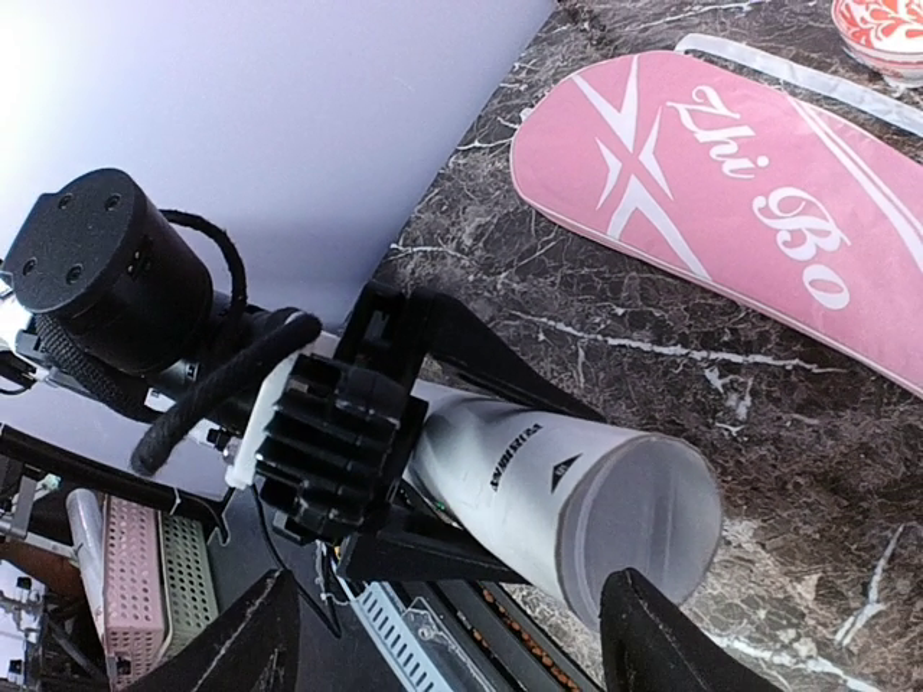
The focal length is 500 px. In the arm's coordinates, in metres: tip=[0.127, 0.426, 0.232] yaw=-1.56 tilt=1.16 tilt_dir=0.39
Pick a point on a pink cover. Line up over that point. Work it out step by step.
Pink cover: pixel (671, 159)
Going straight down, the gripper lands at: (703, 596)
Error right in the picture ≈ 0.067 m, ignoring height (the point only appears left of the landing spot because of the viewpoint)
Error up in the picture ≈ 0.329 m
Picture right, in the arm's axes = (cos(yaw), sin(yaw)) = (cos(-1.56), sin(-1.56)) = (0.011, -1.000)
Picture up, in the arm's axes = (-sin(yaw), cos(yaw)) = (1.000, 0.011)
Move = error right × picture right + error up × picture up = 0.067 × (0.011, -1.000) + 0.329 × (1.000, 0.011) = (0.330, -0.063) m
Goal = tip + move = (0.127, 0.426) + (0.330, -0.063) = (0.457, 0.363) m
Length of the move = √(0.330² + (-0.063)²) = 0.336 m
Lined up before moving (within 0.02 m)? 0.336 ≥ 0.02, so no
